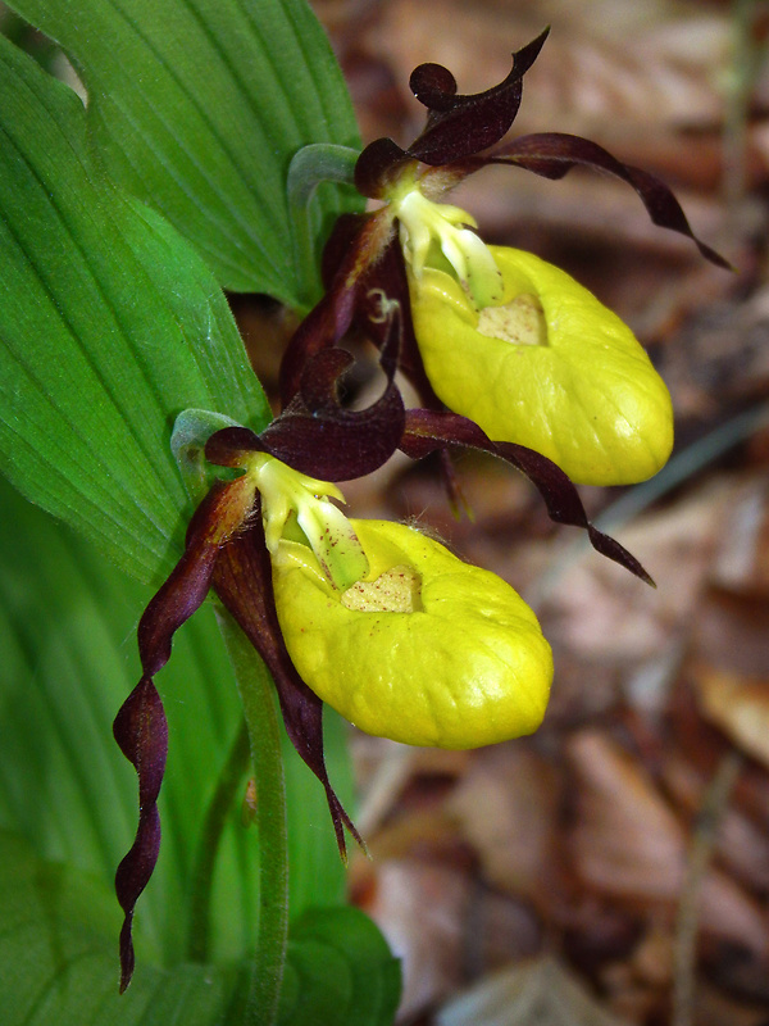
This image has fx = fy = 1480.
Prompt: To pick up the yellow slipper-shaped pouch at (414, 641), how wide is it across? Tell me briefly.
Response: Maybe 2.0 centimetres.

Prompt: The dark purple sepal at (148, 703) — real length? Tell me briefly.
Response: I'd guess 5.3 centimetres.

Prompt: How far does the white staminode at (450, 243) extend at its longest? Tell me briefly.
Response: 1.8 centimetres.

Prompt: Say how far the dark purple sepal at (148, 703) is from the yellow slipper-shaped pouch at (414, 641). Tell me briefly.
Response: The distance is about 2.8 centimetres.

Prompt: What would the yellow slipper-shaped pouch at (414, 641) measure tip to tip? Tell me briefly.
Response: I'd guess 3.1 centimetres.

